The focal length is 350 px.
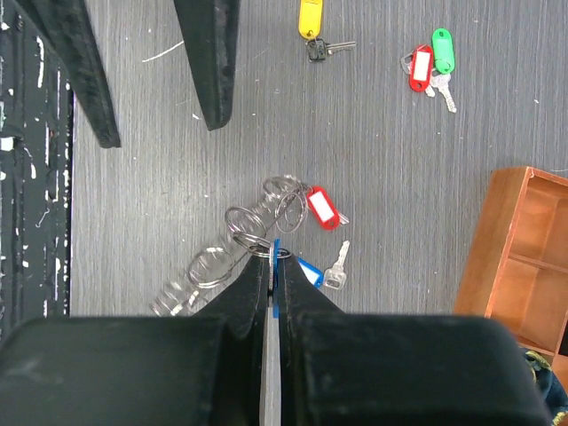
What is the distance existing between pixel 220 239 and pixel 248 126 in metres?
0.117

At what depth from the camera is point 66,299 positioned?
336 mm

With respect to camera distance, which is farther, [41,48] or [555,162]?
[555,162]

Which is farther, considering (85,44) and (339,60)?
(339,60)

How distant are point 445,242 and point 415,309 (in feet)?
0.264

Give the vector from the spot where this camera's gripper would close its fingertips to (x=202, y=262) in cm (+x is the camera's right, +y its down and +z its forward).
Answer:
(-7.5, 2.8, 20.1)

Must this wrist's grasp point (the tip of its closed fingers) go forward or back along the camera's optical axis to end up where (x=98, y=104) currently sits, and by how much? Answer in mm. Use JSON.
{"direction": "back", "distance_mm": 57}

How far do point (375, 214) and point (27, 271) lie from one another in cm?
35.1

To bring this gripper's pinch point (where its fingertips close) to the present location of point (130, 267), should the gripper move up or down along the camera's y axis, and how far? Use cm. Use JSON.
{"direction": "down", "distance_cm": 3.2}

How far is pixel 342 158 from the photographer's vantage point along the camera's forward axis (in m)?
0.365

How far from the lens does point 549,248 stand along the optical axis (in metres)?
0.386

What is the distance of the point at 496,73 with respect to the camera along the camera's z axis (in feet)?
1.258

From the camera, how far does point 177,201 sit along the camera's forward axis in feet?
1.134

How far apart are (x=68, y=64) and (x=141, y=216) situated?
0.273 meters

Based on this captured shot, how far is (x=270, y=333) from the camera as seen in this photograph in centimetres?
36.2

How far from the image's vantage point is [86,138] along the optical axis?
0.333 metres

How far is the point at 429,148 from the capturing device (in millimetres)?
376

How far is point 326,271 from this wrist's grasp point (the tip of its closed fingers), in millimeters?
226

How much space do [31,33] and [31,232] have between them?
0.613ft

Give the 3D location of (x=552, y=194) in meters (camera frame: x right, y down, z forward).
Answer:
(0.309, -0.025, 0.389)

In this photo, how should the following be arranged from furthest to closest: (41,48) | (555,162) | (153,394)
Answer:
(555,162) > (41,48) > (153,394)

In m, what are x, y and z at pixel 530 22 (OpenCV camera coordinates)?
(0.281, -0.217, 0.386)

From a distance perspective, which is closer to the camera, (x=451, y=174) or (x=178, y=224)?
(x=178, y=224)

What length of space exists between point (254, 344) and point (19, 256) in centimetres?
34.8

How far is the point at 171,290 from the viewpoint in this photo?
348 millimetres

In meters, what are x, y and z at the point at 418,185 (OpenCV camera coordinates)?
(0.151, -0.034, 0.377)

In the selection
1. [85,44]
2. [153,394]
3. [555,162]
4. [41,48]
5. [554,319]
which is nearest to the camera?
[153,394]
